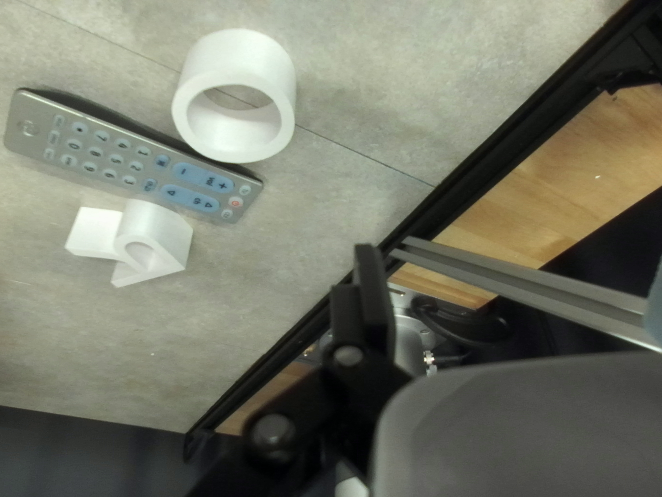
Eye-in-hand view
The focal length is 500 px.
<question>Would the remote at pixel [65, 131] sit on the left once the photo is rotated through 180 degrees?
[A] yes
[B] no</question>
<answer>[B] no</answer>
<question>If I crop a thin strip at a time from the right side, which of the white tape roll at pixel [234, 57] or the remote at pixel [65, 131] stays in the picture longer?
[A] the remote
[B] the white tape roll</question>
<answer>[A] the remote</answer>
